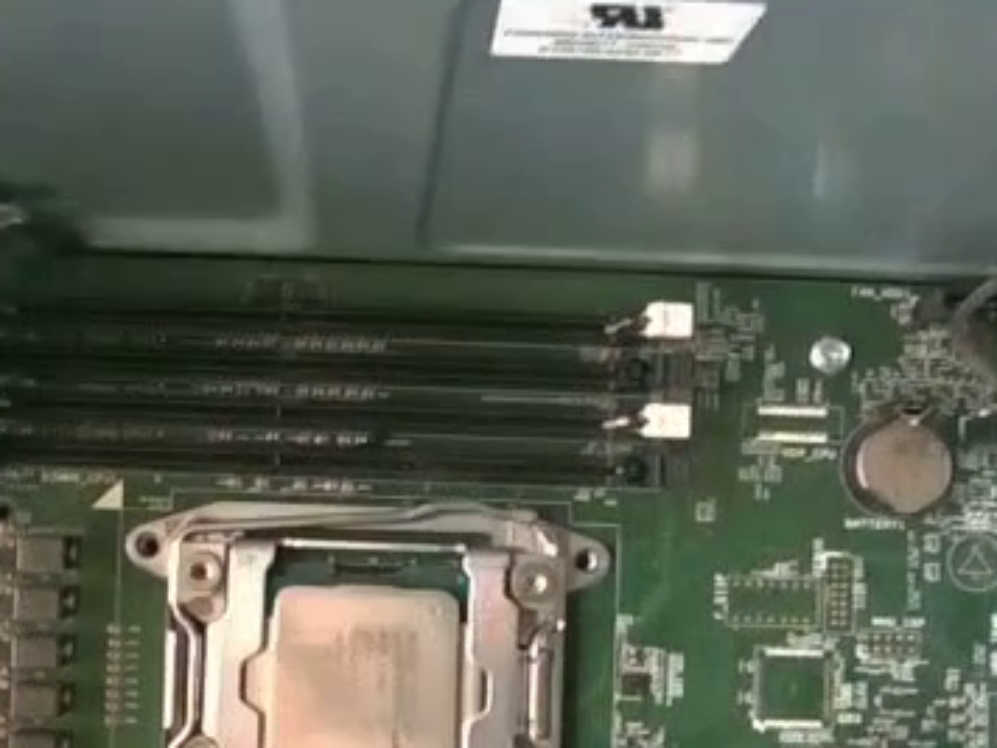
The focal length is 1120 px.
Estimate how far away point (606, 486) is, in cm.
23.8
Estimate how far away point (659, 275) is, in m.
0.24
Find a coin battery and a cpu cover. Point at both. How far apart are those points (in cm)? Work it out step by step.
Coin battery: at (908, 460), depth ≈ 23.4 cm
Cpu cover: at (516, 684), depth ≈ 23.1 cm
Offset across the image ≈ 9.6 cm
Depth offset = 23.4 − 23.1 = 0.3 cm
Distance = √(offset across the image² + depth offset²) = √(9.6² + 0.3²) = 9.6 cm
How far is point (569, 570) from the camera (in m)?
0.24
